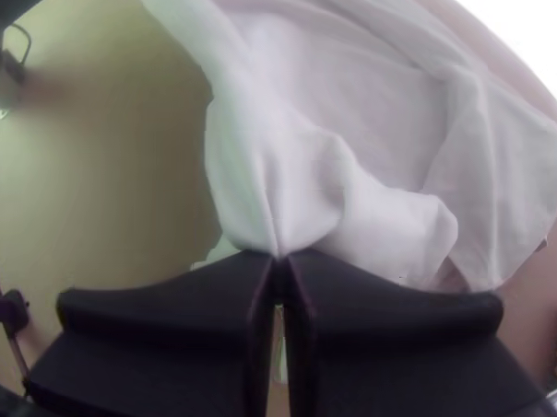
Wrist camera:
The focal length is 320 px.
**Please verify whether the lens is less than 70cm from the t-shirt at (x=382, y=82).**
yes

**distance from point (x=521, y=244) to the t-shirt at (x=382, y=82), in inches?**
8.9in

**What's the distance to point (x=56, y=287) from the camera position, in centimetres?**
26.9cm

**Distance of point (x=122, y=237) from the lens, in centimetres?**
28.3cm

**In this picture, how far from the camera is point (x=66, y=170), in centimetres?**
30.6cm

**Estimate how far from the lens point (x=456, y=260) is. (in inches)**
9.3in

